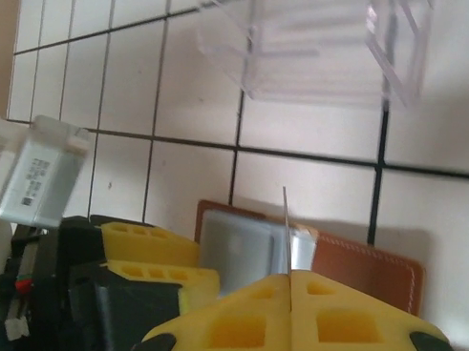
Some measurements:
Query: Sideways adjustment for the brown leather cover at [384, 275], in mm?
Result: 45mm to the right.
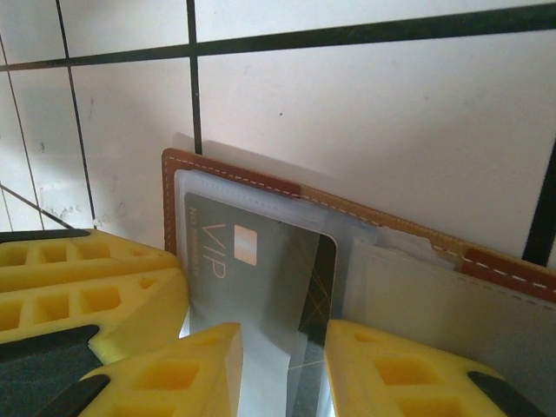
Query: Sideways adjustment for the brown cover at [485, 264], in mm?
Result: 40mm to the right.
